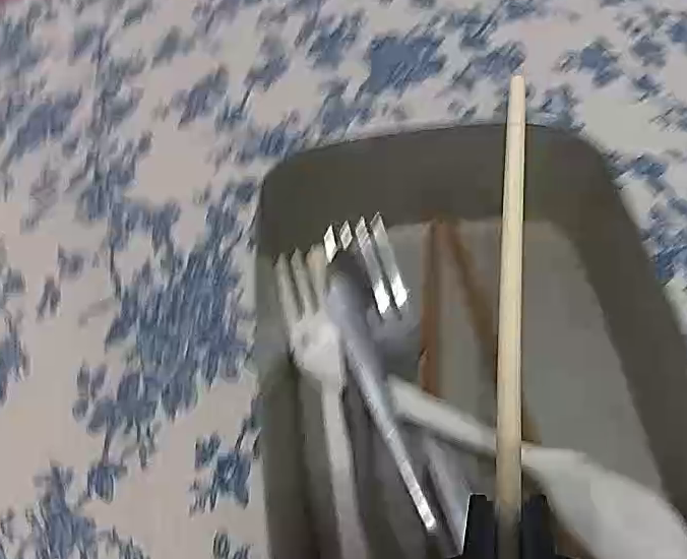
Give me the depth of the metal tray at (665,324).
(A) 50 inches
(B) 13 inches
(C) 26 inches
(D) 7 inches
-> (D) 7 inches
Estimate the distance that separates pixel (409,347) and pixel (246,39).
(A) 7 inches
(B) 10 inches
-> (B) 10 inches
Pixel (229,43) is further than pixel (409,347) by how much?
(A) 3 inches
(B) 6 inches
(C) 2 inches
(D) 12 inches
-> (B) 6 inches
How far back from the lens is the white spoon at (602,492)?
(A) 2 inches
(B) 4 inches
(C) 6 inches
(D) 1 inch
-> (C) 6 inches
Estimate the camera's range to the pale chopstick at (512,278).
(A) 6 inches
(B) 11 inches
(C) 19 inches
-> (A) 6 inches
How far is pixel (296,170) from me, looking through this camera?
(A) 17 inches
(B) 9 inches
-> (B) 9 inches
